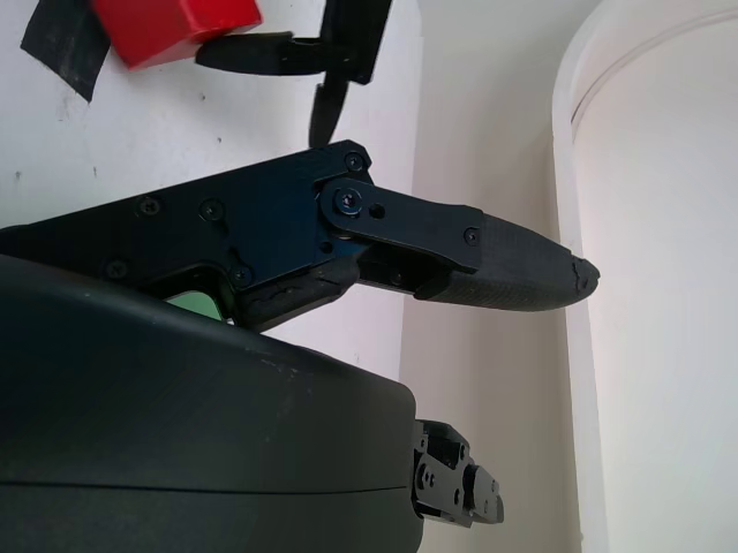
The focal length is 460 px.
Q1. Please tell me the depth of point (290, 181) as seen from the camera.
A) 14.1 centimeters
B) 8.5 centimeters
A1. B

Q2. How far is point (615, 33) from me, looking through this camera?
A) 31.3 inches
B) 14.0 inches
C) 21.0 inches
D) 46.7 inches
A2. A

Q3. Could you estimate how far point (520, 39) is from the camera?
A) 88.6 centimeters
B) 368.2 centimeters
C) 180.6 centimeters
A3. A

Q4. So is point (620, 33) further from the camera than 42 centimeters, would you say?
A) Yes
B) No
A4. A

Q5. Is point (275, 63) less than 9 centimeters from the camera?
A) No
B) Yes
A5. A

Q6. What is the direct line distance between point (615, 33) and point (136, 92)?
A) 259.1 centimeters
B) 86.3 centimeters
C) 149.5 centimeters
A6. B

